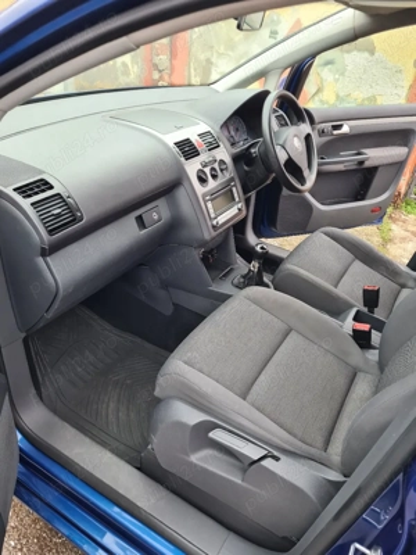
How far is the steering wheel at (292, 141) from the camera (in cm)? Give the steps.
Endpoints: (289, 92), (289, 190)
Actual size ≈ 36.2 cm
Apparent size = 190 - 92 = 98 px
Focal length ≈ 420 px
Depth = focal length · actual size / apparent size = 420 · 36.2 / 98 = 155.1 cm
